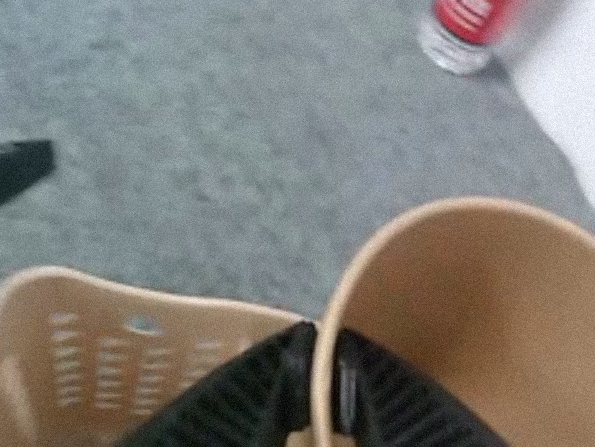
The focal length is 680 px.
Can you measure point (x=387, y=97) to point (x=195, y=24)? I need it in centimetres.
15.9 centimeters

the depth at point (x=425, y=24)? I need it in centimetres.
58.8 centimeters

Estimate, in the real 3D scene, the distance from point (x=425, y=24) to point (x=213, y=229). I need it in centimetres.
28.5 centimeters

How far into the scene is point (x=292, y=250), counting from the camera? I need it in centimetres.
44.8 centimeters

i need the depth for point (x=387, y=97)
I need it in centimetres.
54.3 centimeters

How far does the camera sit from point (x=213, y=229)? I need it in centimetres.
44.0 centimeters

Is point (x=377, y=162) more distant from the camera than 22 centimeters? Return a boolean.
true

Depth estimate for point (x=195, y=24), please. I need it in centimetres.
52.2 centimeters

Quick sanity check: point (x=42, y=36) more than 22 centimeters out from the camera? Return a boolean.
true

